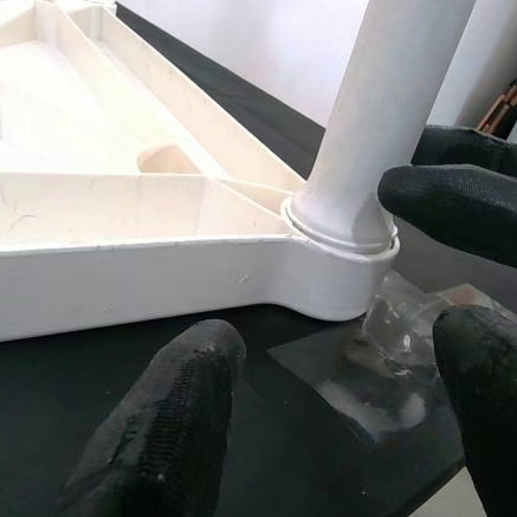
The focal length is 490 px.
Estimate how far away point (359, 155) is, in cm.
19.3
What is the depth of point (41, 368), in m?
0.159
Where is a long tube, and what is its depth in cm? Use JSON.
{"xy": [406, 41], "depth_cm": 16.8}
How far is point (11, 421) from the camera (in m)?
0.142
